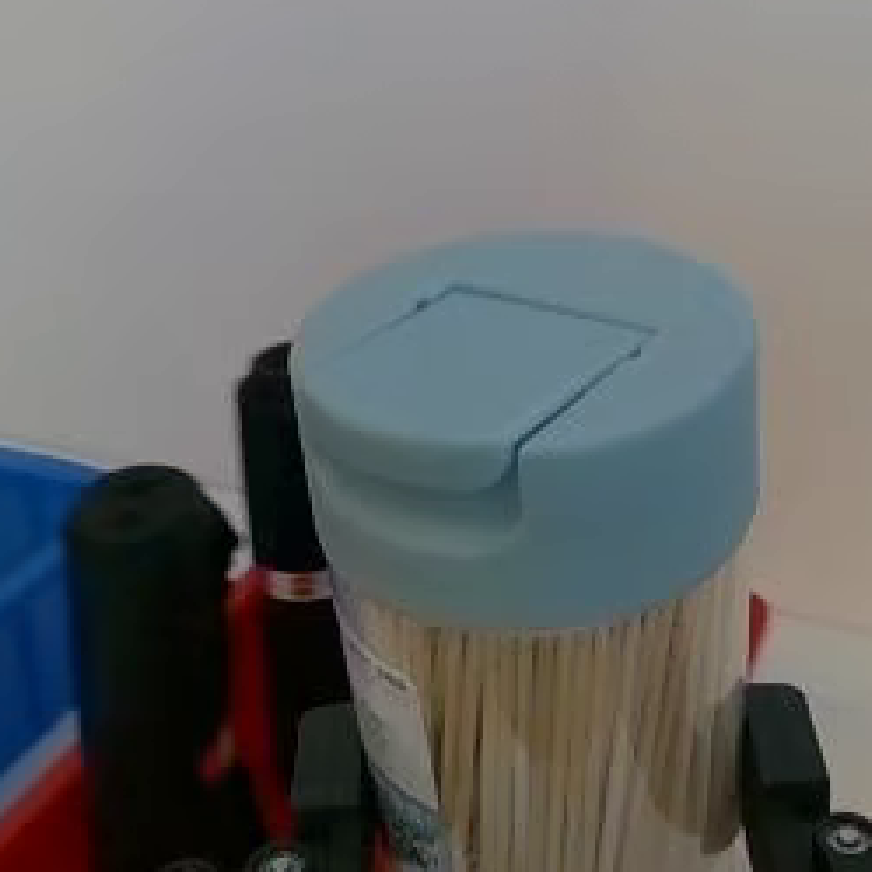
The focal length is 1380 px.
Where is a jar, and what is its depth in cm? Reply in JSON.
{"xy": [523, 407], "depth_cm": 12.2}
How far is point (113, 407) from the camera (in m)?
0.680
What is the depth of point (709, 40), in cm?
50.1
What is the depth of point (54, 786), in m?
0.383
